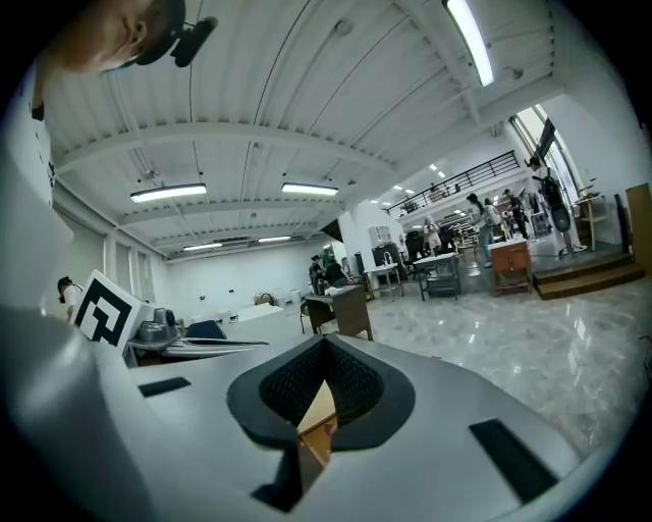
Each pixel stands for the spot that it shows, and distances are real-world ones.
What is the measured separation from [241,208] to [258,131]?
189.1 centimetres

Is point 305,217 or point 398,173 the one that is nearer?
point 398,173

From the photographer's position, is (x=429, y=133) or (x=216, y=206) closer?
(x=429, y=133)

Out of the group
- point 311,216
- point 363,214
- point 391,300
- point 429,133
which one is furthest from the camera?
point 311,216

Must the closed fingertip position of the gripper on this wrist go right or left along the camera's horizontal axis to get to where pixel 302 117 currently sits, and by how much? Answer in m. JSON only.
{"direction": "left", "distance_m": 0.263}

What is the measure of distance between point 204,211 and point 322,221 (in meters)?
3.367

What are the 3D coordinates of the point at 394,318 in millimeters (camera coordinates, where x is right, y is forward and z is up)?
(1152, 2280, -956)

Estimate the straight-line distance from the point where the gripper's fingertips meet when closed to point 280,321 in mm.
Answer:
2560

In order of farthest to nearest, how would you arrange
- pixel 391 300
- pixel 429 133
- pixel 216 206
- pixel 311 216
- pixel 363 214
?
pixel 311 216 > pixel 363 214 > pixel 391 300 > pixel 216 206 > pixel 429 133

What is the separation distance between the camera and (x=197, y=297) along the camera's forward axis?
3.998 metres

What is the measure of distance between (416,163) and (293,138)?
7.691ft

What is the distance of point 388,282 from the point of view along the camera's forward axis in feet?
10.900

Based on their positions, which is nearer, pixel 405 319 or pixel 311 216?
pixel 405 319

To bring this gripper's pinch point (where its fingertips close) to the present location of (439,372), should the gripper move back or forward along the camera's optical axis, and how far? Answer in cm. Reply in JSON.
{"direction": "back", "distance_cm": 5.6}

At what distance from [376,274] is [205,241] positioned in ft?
16.198

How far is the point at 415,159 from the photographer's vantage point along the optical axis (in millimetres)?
2427

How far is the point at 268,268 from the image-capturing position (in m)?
5.079

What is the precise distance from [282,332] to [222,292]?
3.272 meters

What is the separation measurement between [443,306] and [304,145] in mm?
3188

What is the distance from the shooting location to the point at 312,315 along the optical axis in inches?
87.95

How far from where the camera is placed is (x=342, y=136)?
189.6 centimetres

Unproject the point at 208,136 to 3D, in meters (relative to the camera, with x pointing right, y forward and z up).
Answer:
(-1.286, 1.173, 1.378)

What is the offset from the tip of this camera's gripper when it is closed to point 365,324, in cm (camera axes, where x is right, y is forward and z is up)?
(52.3, 169.6, -75.9)

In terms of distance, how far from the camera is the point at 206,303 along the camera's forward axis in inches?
161.20

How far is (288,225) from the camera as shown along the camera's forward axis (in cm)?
497.6

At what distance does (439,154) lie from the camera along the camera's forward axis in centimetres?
203.7

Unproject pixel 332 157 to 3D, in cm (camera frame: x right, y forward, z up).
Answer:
(14.8, 237.0, 178.0)
